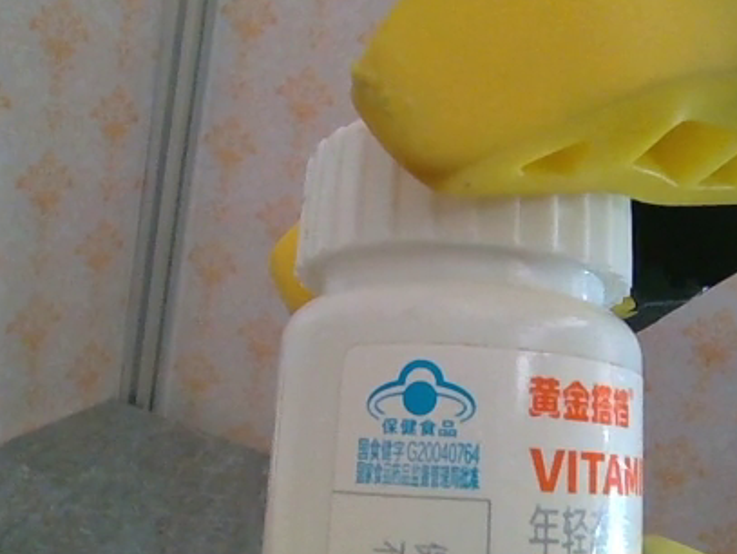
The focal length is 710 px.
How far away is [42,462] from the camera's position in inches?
24.28

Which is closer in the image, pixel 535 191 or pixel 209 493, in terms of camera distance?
pixel 535 191

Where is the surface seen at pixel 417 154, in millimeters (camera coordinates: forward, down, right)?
(68, -11, 5)

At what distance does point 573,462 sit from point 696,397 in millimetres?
616

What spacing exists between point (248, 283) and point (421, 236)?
2.265 ft

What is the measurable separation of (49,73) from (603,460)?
2.078 ft

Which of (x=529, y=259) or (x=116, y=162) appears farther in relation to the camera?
(x=116, y=162)

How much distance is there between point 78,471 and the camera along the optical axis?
0.614 m

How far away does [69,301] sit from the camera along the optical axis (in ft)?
2.269

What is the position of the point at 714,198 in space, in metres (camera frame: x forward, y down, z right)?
(0.082, -0.009, 0.041)

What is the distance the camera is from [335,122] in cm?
69.4

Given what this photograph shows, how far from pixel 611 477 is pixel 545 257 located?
0.023 meters

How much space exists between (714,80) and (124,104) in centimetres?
69.4

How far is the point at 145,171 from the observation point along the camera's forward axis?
0.738 meters

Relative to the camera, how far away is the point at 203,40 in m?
0.712

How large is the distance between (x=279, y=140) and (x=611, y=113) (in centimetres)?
67.3

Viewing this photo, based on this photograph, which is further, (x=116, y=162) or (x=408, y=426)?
(x=116, y=162)

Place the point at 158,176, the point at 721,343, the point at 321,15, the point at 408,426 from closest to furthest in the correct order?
the point at 408,426 < the point at 721,343 < the point at 321,15 < the point at 158,176

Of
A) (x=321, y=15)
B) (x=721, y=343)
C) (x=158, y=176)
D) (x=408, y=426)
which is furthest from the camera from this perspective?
(x=158, y=176)

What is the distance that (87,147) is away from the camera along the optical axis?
0.664 metres

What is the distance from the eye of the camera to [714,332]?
0.598m

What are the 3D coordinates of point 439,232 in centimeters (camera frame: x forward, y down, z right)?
(7.0, -0.4, 0.7)

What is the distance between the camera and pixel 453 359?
65 millimetres
